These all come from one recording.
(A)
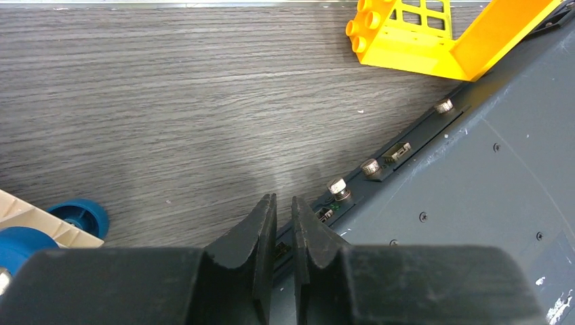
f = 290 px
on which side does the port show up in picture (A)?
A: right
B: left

A: right

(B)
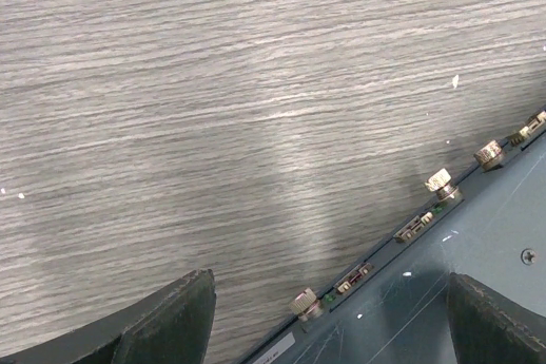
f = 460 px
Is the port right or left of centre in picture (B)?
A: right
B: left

A: right

